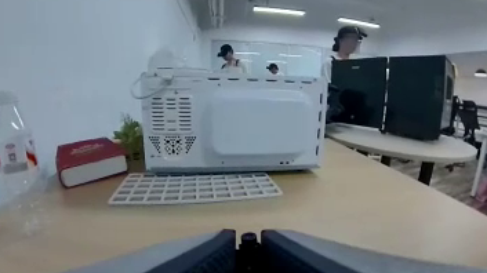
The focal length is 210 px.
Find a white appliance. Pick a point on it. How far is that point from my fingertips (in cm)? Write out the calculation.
Where the fingertips would meet: at (261, 224), depth ≈ 11.0 cm
White appliance: at (206, 120), depth ≈ 48.0 cm
Forward = object depth − fingertip depth = 48.0 − 11.0 = 37.0 cm
Right of the fingertips ≈ -10.4 cm
Down from the fingertips ≈ -7.4 cm
Distance = √(forward² + right² + down²) = √(37.0² + (-10.4)² + (-7.4)²) = 39.1 cm
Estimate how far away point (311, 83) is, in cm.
50.1
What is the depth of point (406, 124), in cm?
107.2
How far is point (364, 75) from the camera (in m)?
1.28
